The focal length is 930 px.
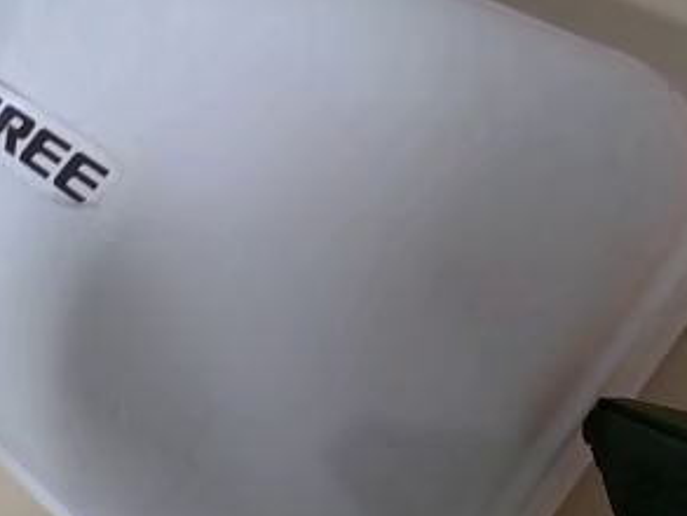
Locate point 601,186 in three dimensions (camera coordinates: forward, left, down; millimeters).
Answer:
(96, -25, -7)

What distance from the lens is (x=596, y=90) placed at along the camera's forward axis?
0.329 feet

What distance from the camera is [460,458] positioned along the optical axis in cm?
9.3

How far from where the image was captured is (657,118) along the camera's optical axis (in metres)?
0.10

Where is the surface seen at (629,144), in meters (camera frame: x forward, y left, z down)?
(0.097, -0.028, -0.011)

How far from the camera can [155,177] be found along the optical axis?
11.7 cm

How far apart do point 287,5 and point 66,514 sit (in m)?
0.07

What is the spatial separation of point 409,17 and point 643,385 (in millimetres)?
48

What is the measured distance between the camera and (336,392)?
0.10 metres

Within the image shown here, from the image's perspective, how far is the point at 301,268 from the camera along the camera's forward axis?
0.10 meters

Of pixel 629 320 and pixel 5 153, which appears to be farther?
pixel 5 153

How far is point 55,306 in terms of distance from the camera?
118 millimetres

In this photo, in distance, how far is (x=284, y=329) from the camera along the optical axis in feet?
0.34

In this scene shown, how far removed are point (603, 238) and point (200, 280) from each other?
4.5cm

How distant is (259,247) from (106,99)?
1.36 inches

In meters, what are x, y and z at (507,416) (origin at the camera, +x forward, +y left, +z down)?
(0.093, -0.016, 0.016)

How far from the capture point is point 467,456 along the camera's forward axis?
0.09 m

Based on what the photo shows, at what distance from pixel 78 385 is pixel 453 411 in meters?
0.05
